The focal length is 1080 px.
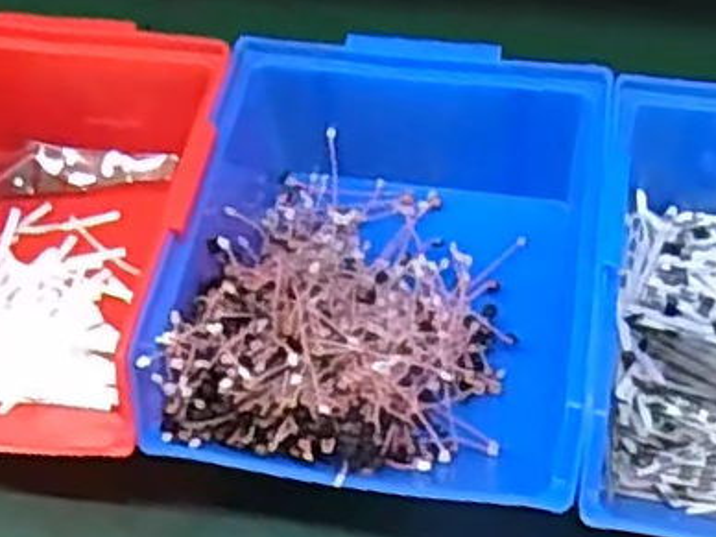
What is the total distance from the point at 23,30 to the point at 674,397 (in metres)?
0.252

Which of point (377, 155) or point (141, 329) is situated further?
point (377, 155)

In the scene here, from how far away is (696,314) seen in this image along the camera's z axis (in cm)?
33.5

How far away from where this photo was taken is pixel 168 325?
0.302 m

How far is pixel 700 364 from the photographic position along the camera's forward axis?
1.077 ft

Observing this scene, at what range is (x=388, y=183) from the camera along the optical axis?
1.270ft

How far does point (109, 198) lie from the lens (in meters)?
0.390

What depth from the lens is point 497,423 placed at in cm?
33.8

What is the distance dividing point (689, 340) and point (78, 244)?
0.686 feet

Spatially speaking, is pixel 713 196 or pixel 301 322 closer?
pixel 301 322

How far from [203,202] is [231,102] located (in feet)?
0.119

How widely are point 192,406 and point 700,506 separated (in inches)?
5.76

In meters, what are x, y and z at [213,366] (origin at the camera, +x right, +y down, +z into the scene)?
(-0.041, 0.028, 0.306)

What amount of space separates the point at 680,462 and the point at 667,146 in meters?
0.115

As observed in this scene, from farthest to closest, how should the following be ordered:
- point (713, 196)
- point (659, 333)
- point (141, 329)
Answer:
point (713, 196), point (659, 333), point (141, 329)

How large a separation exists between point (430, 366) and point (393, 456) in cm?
3.1

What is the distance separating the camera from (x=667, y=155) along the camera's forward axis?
37.2 centimetres

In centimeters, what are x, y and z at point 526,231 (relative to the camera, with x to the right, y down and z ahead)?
(5.9, -1.3, 37.6)

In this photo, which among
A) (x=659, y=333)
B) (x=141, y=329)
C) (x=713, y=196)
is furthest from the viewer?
(x=713, y=196)

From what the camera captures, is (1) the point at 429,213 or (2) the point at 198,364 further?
(1) the point at 429,213

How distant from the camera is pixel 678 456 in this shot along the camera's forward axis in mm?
314

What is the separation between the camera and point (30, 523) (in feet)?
1.110

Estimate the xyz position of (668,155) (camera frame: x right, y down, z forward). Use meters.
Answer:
(0.108, -0.039, 0.372)
